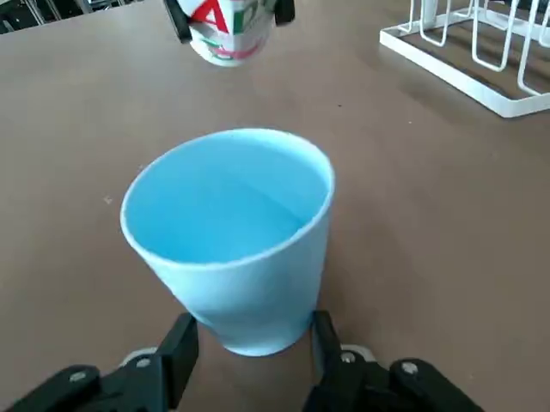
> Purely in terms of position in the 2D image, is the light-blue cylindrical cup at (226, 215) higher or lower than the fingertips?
The light-blue cylindrical cup at (226, 215) is higher in the 2D image.
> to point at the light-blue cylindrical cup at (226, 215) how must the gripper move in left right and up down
Roughly 14 millimetres to the left and 51 millimetres up.
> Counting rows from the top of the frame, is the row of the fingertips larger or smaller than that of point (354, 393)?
The row number is smaller for the fingertips.
